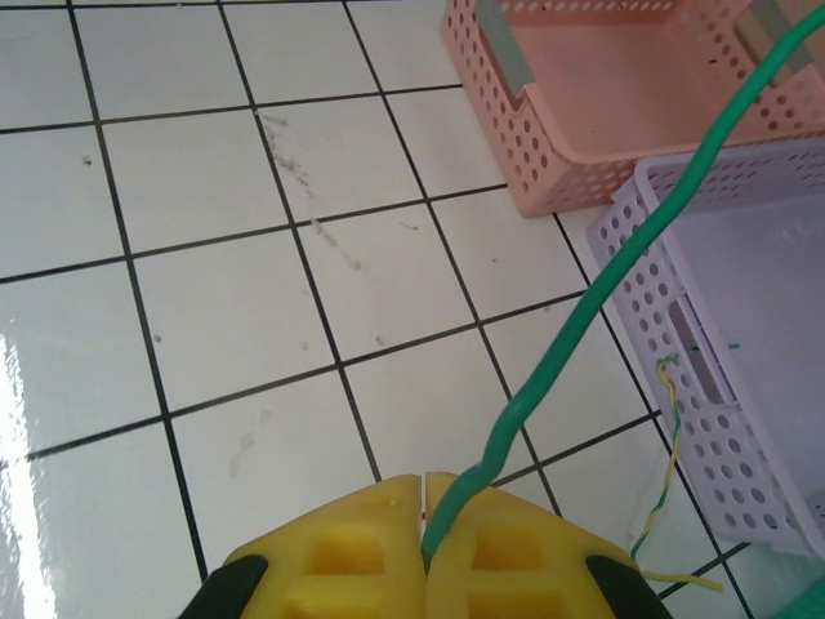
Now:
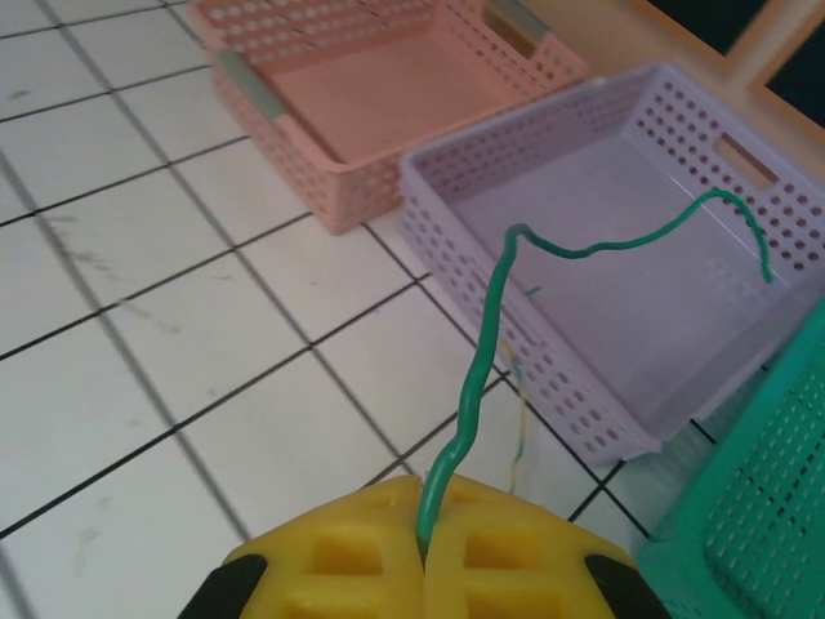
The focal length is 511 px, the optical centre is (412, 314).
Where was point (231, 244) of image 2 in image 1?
[424, 195]
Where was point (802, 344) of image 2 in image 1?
out of view
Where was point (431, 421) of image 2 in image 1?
[574, 437]
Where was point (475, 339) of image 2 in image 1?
[634, 368]
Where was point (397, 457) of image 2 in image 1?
[535, 462]
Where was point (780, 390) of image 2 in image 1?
out of view
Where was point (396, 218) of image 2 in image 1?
[587, 218]
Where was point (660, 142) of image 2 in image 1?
out of view
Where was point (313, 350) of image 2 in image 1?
[480, 328]
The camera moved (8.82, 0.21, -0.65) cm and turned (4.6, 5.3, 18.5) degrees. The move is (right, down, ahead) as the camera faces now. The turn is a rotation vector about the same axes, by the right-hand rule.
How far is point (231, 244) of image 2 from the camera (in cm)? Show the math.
In image 1: (424, 195)
Lens distortion: small
Corrected for the turn = (424, 195) rotated by (-4.6, -5.3, -18.5) degrees = (346, 246)
Shift in x = 346 - 231 = 115 px
Pixels from centre = 346 - 412 = -66 px
Depth = (focal length × move right - pixels from centre × move ahead) / shift = (511 × 8.82 - (-66) × (-0.65)) / 115 = (4507.02 - 42.9) / 115 = 4464.12 / 115 = 38.8 cm
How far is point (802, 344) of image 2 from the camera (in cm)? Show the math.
In image 1: out of view, so can't triangulate
Estimated depth ≈ 30.9 cm
